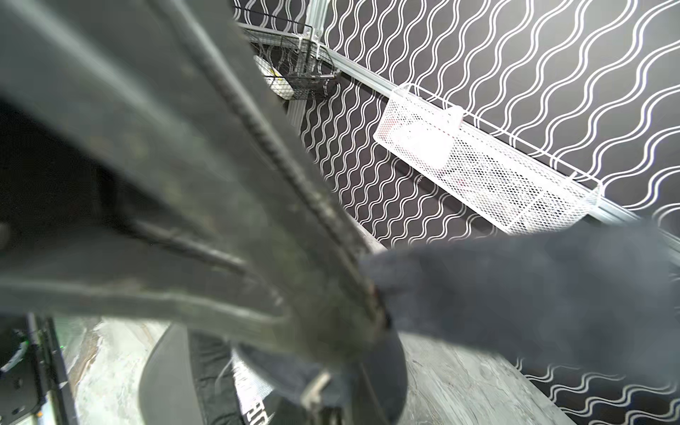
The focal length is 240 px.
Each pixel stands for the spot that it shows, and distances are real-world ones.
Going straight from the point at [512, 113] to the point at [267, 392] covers 25in.
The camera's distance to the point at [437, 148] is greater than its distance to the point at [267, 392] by 16in.
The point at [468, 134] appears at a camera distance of 19in.
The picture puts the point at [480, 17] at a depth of 19in.
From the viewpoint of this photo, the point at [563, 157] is 18in away.
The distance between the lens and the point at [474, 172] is 19in.
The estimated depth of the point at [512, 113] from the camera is 20in.
